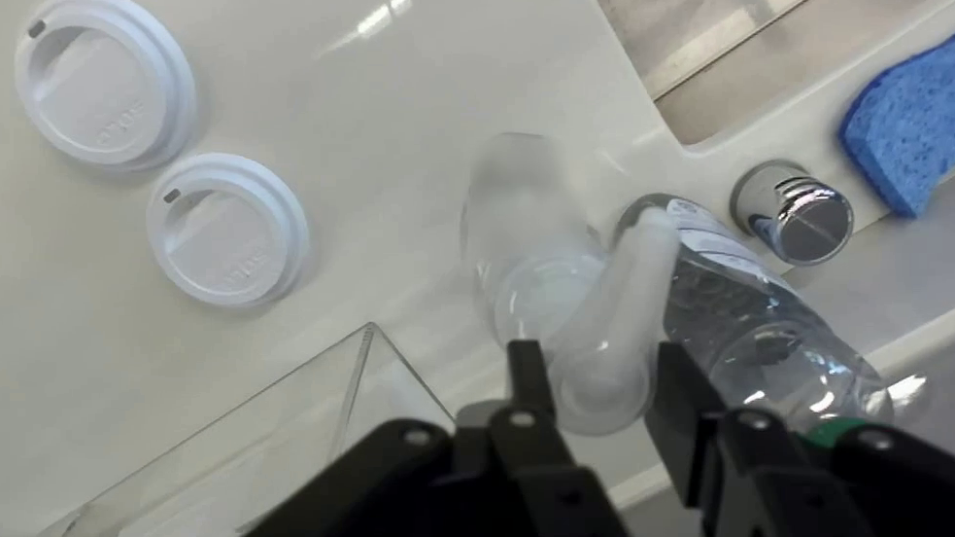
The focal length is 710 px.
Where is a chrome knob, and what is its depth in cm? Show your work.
Location: (791, 209)
Edges: (741, 179), (842, 247)
Apparent span = sqrt((842 - 741)^2 + (247 - 179)^2) = 122 px
Real span ≈ 6.5 cm
Depth = focal length * real span / apparent span = 710 * 6.5 / 122 = 37.8 cm
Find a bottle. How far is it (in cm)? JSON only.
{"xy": [777, 363], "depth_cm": 24.6}
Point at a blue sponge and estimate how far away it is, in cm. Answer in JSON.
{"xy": [954, 102], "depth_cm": 36.5}
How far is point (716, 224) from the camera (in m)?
0.36
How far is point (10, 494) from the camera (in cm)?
49.7
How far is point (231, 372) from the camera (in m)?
0.45
